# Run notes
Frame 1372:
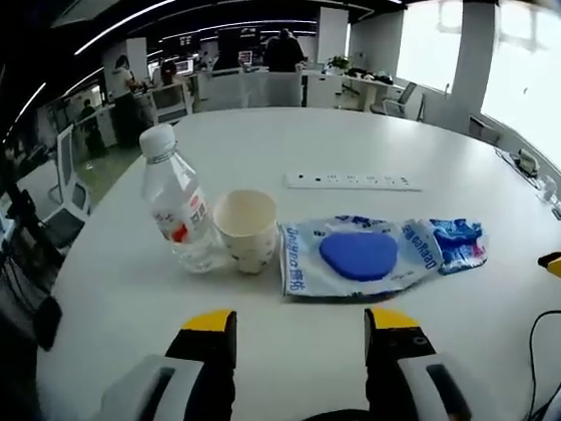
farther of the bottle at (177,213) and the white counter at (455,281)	The white counter
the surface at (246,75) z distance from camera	84.5cm
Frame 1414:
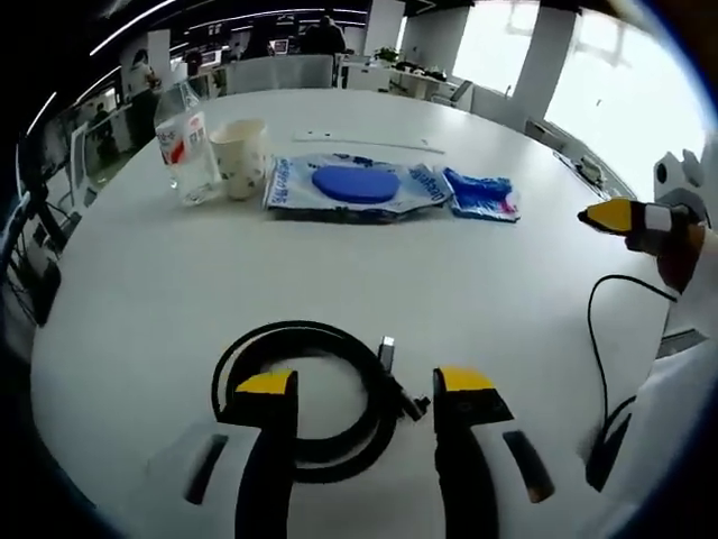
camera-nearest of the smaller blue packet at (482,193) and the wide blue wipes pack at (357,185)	The wide blue wipes pack
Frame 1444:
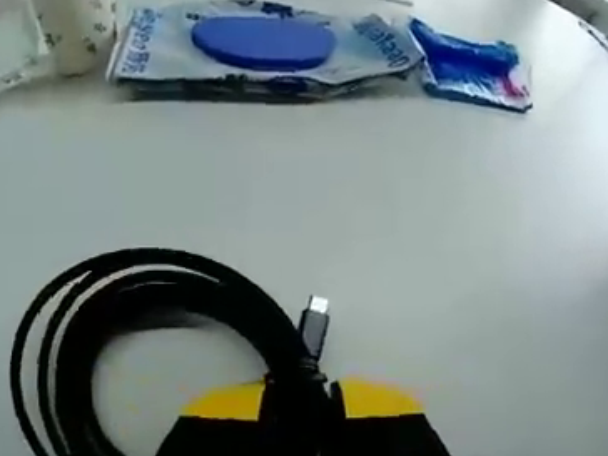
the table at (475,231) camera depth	18.1cm
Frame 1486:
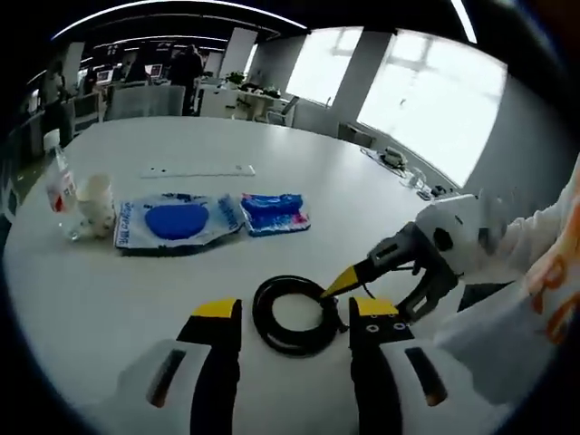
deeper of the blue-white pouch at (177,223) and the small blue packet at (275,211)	The small blue packet
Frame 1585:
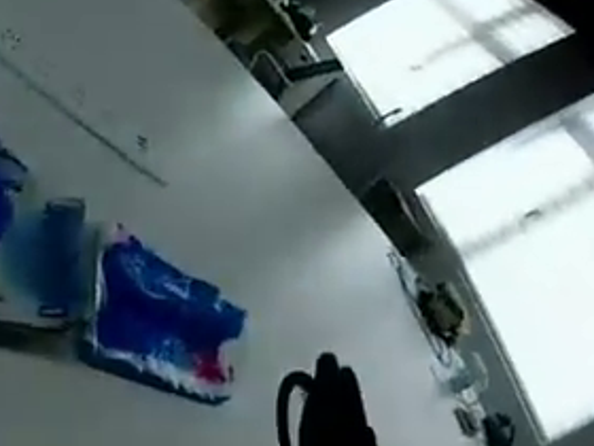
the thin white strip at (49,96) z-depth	31.3cm
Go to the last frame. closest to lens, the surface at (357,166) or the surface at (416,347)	The surface at (416,347)
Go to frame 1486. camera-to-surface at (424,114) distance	168.9cm
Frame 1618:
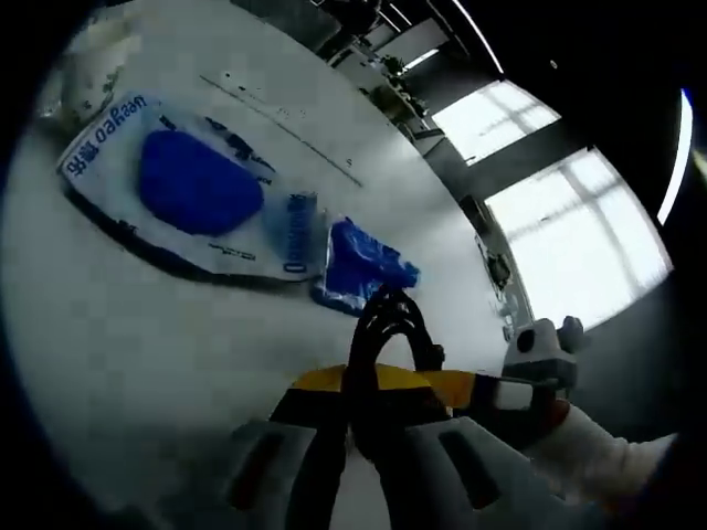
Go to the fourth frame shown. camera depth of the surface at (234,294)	21.9cm
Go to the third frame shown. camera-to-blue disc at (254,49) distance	21.4cm
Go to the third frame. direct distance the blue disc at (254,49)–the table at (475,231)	18.0cm
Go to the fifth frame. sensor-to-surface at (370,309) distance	81.7cm
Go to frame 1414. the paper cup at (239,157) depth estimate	19.2cm
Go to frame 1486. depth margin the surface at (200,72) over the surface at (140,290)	153.0cm
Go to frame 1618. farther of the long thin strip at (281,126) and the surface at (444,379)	The long thin strip at (281,126)
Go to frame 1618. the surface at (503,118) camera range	250.6cm
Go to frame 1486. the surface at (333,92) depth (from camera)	275.0cm
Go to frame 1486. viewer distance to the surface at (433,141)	168.2cm
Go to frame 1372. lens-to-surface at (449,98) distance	193.0cm
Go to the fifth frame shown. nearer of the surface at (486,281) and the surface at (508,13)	The surface at (486,281)
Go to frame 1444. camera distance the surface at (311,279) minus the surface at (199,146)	-2.9cm
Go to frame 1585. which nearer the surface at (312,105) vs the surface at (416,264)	The surface at (312,105)
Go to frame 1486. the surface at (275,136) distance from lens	82.1cm
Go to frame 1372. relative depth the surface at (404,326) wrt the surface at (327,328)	-11.4cm
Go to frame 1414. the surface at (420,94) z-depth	279.4cm
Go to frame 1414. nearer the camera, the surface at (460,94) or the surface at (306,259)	The surface at (306,259)
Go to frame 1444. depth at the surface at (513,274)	16.9cm
